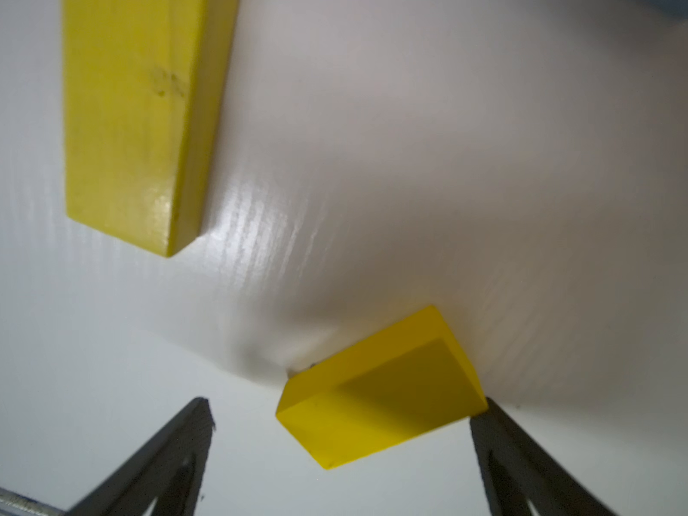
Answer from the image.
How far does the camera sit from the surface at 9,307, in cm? The camera is 10.0 cm from the surface at 9,307.
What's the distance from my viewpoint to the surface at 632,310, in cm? Maybe 9.0 cm.
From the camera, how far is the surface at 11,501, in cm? Maybe 14.6 cm.
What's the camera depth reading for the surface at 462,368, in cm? Estimated at 8.2 cm.
